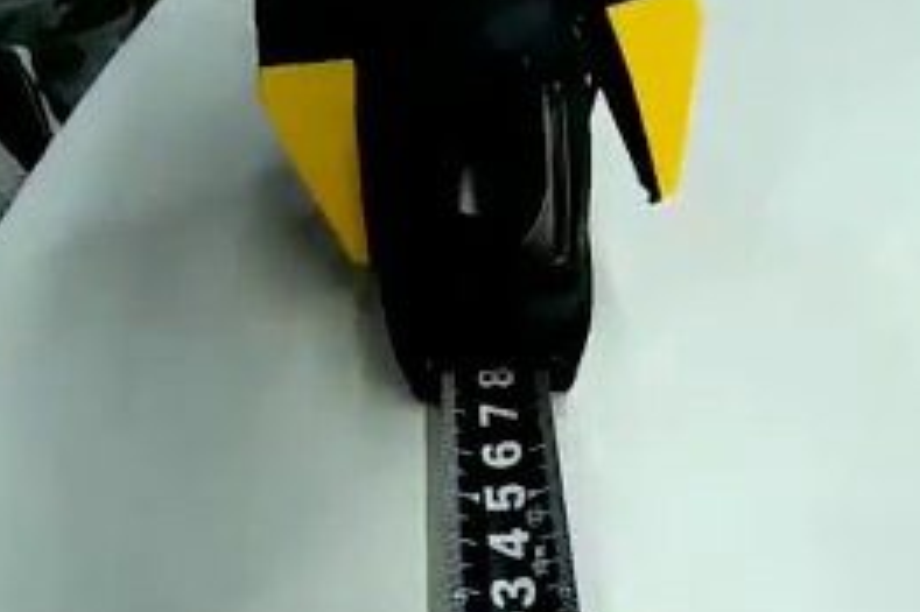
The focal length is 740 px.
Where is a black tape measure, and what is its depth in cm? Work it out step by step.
Location: (508, 578)
Edge pixels: (450, 575), (568, 560)
Apparent span = √((568 − 450)² + (575 − 560)²) = 119 px
Actual span ≈ 2.1 cm
Depth = focal length × actual span / apparent span = 740 × 2.1 / 119 = 13.1 cm
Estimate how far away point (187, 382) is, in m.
0.177
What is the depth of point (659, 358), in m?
0.182
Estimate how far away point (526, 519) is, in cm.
13.6
